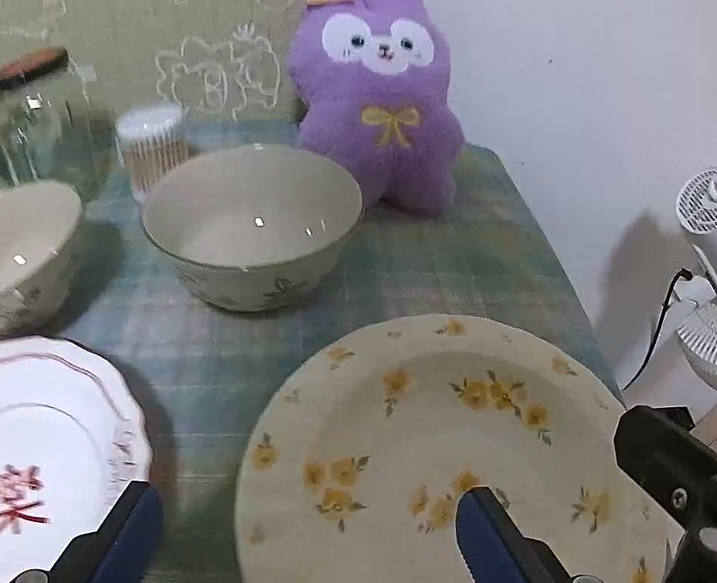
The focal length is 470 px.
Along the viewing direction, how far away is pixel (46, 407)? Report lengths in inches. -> The estimated depth of pixel (46, 407) from the camera is 8.1 in.
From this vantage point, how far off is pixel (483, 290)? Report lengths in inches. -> The camera sees pixel (483, 290) at a depth of 12.5 in.
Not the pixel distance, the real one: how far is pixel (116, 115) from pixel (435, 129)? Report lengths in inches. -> A string stretched from pixel (116, 115) to pixel (435, 129) would measure 12.9 in.
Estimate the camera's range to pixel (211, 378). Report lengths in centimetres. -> Pixel (211, 378) has a depth from the camera of 24.4 cm.
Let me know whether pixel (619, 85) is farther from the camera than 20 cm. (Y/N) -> Y.
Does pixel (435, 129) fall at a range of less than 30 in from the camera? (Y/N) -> Y.
